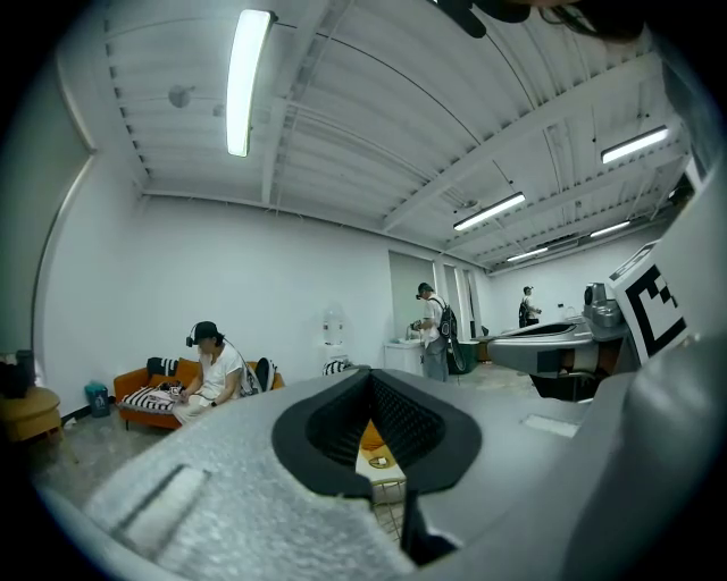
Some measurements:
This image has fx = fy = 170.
distance camera pixel x=407, y=252 10.7 feet
How far away from the viewer does pixel x=359, y=226 sit? 8.4 feet
Report the depth value at pixel x=370, y=161. 5.3 feet
How far does pixel x=428, y=233 lie from the point of view of this shot? 10.4 feet
What's the depth of pixel x=284, y=360 in this frame? 6.0 feet
Under 9 feet from the camera, pixel x=227, y=180? Return a boolean. True
What is the direct line distance between pixel x=227, y=180 and pixel x=428, y=233? 11.1 feet
Measure pixel x=356, y=274 to pixel x=407, y=252, straight line. 4.2 feet
